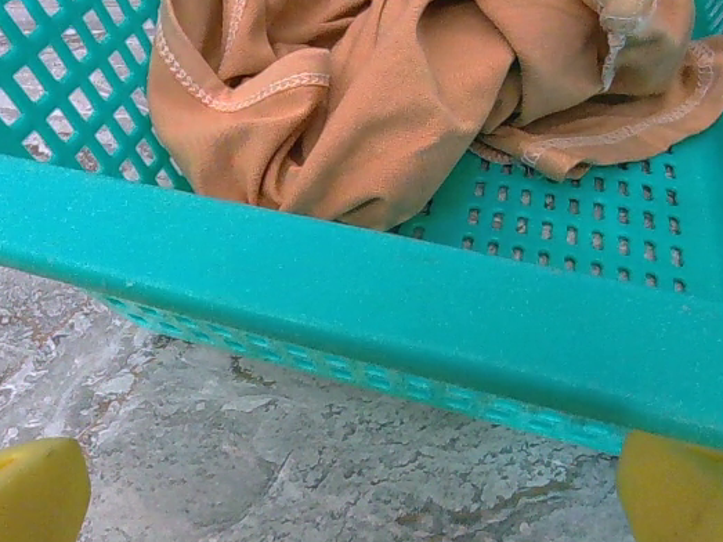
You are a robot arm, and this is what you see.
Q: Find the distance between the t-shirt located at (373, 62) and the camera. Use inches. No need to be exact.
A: 6
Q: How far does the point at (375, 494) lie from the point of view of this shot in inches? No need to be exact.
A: 6
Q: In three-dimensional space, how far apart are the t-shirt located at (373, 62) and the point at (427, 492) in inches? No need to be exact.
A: 5
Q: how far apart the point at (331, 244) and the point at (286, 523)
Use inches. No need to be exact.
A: 4
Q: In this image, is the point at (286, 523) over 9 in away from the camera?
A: no
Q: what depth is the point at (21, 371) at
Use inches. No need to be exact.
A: 7
